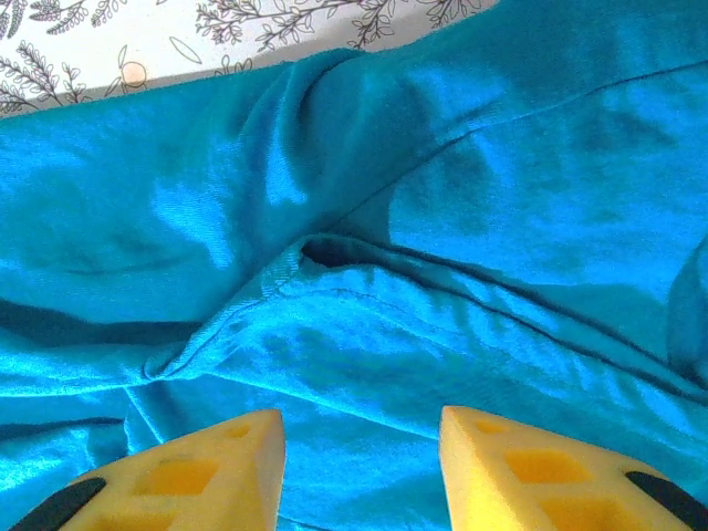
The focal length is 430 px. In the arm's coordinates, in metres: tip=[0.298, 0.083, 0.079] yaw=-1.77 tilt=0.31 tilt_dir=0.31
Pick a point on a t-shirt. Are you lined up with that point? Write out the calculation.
T-shirt: at (365, 332)
Going straight down, the gripper lands at: (385, 343)
Offset right in the image ≈ -0.007 m
Offset up in the image ≈ 0.004 m
Image right, in the arm's axes = (cos(yaw), sin(yaw)) = (cos(-1.77), sin(-1.77)) = (-0.198, -0.980)
Image up, in the arm's axes = (-sin(yaw), cos(yaw)) = (0.980, -0.198)
Move = offset right × image right + offset up × image up = -0.007 × (-0.198, -0.980) + 0.004 × (0.980, -0.198) = (0.005, 0.006) m
Target = tip + move = (0.298, 0.083) + (0.005, 0.006) = (0.303, 0.089) m
Distance to move = √(0.005² + 0.006²) = 0.008 m
Lined up (within 0.02 m)? 0.008 < 0.02, so yes
